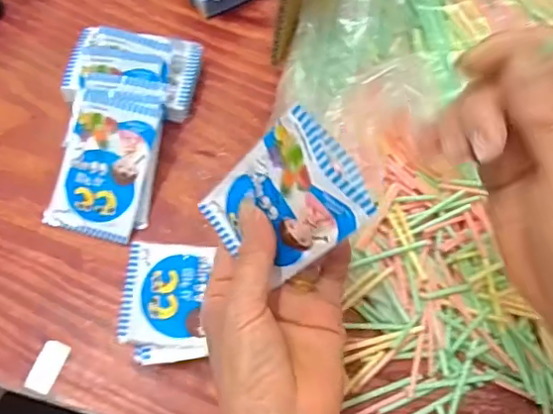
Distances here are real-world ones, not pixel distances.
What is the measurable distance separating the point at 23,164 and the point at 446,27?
0.357 m

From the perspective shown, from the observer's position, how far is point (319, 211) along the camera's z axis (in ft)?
0.885

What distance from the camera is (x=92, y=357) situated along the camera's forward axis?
0.384m

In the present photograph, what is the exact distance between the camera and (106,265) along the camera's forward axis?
1.332 feet

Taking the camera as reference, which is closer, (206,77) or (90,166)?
(90,166)

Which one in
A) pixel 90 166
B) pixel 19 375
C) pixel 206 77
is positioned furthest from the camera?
pixel 206 77

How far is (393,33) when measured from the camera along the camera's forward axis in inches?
16.65

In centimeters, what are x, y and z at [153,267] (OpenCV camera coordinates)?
(-8.4, 4.1, 37.8)

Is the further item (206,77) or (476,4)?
(206,77)

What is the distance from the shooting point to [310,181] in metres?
0.263

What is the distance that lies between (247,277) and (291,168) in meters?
0.062

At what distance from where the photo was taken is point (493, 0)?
438 millimetres

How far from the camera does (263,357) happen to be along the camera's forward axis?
0.272m

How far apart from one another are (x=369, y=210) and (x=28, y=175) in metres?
0.303

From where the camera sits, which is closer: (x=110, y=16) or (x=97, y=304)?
(x=97, y=304)

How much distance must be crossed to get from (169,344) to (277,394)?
0.380 feet

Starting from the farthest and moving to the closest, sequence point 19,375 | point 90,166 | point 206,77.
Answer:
point 206,77 > point 90,166 > point 19,375

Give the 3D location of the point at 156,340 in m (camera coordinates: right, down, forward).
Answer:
(-0.077, 0.085, 0.358)

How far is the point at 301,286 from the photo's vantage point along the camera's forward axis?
322mm

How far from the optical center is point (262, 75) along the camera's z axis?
49.2cm

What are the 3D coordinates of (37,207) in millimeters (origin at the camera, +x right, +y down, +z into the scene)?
(-185, 0, 425)

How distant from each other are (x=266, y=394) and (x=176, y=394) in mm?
130

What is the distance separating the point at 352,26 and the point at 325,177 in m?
0.206
